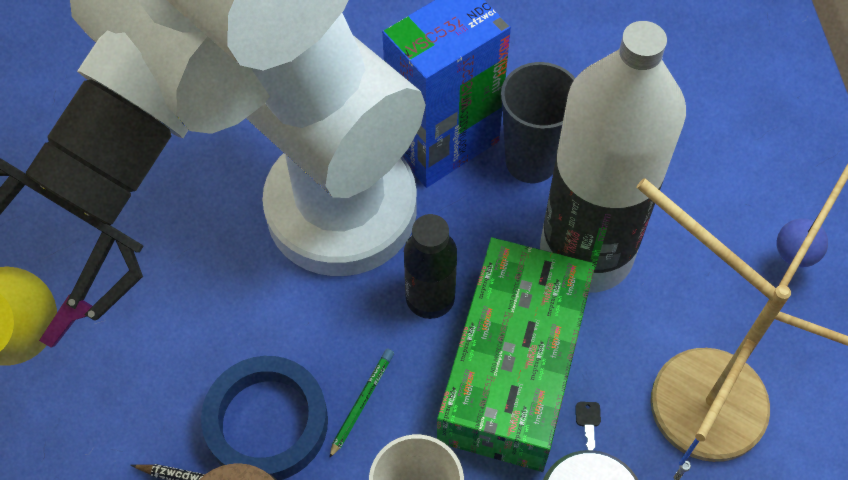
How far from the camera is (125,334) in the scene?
99.0 centimetres

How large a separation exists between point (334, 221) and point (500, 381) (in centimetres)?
21.0

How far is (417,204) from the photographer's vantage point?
105.2 centimetres

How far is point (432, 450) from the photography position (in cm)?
86.4

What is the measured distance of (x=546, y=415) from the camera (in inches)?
34.94

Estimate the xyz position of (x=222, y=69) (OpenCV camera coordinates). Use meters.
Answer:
(-0.134, -0.113, 0.736)

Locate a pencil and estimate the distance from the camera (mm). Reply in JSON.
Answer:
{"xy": [361, 401], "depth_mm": 951}

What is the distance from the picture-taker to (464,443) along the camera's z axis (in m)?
0.922

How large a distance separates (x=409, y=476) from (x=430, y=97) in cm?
31.6

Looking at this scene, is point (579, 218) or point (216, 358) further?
point (216, 358)

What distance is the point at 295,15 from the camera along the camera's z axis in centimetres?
67.3

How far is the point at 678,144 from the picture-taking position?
108.3 centimetres

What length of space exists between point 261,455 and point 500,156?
36.6 cm

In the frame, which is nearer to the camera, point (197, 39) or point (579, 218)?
point (197, 39)

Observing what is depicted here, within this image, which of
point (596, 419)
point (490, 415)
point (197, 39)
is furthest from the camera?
point (596, 419)

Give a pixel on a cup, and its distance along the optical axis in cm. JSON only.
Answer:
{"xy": [535, 105], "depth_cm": 103.9}

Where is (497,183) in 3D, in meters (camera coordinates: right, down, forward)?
(0.071, -0.054, 1.063)

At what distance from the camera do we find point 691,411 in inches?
37.00

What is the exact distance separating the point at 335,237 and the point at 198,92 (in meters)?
0.288
